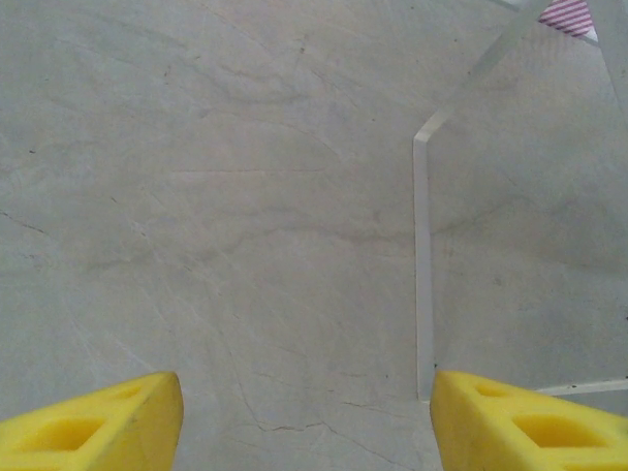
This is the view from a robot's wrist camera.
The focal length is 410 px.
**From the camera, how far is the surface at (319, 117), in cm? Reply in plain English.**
The camera is 31 centimetres from the surface at (319, 117).

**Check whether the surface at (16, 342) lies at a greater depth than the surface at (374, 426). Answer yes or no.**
No

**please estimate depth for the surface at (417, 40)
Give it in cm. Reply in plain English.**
Around 39 centimetres.

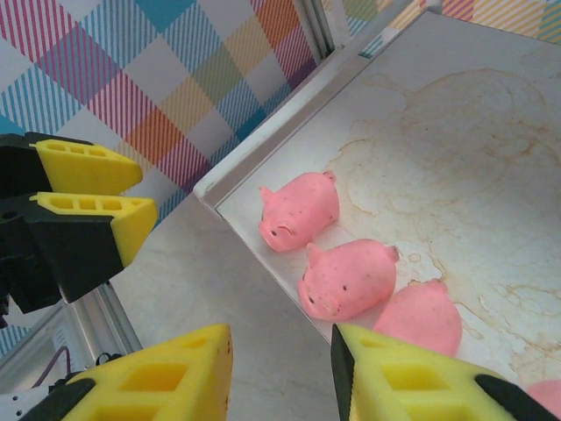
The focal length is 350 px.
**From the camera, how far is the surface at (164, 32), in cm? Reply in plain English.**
The camera is 58 centimetres from the surface at (164, 32).

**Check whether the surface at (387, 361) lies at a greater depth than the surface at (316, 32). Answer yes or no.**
No

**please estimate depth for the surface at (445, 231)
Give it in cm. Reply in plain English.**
Around 16 centimetres.

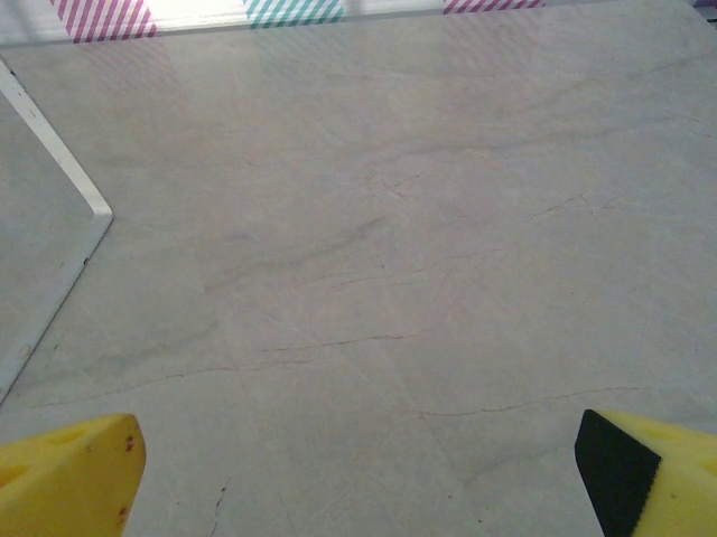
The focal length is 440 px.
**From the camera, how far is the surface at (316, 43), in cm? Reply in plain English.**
The camera is 36 centimetres from the surface at (316, 43).

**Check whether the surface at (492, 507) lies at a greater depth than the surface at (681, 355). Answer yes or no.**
No

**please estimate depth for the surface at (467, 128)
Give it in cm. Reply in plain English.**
Around 27 centimetres.

